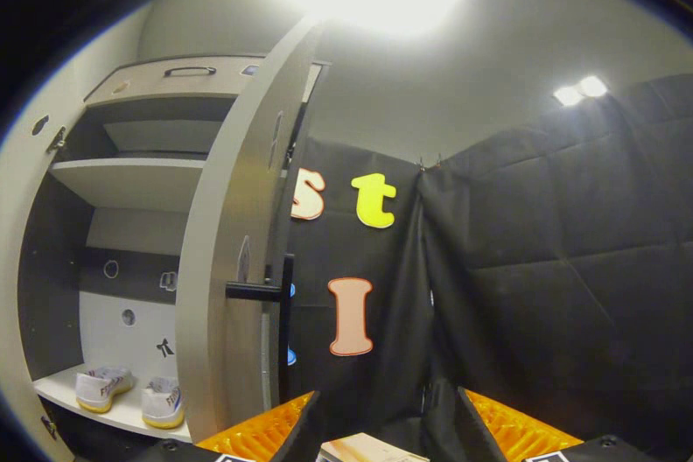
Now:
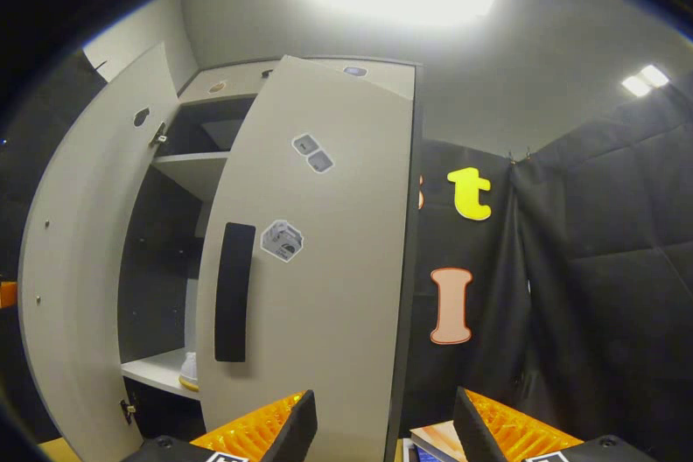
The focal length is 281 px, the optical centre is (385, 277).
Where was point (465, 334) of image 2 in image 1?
[367, 345]
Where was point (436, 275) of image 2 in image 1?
[333, 285]
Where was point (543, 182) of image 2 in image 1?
[451, 190]
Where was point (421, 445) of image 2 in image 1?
[331, 460]
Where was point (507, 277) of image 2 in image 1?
[410, 288]
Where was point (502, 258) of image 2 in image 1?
[404, 268]
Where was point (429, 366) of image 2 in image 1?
[328, 378]
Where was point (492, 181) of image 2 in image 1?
[398, 188]
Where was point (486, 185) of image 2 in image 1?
[392, 192]
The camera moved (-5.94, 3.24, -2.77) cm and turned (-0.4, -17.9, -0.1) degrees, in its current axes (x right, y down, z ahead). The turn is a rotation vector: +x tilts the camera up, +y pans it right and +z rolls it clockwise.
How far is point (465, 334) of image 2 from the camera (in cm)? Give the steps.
Same point in image 1: (367, 345)
Lens distortion: too large to triangulate
Estimated depth ≈ 95.3 cm
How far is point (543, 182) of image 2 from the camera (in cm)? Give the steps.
Same point in image 1: (451, 190)
Lens distortion: too large to triangulate
Estimated depth ≈ 88.4 cm
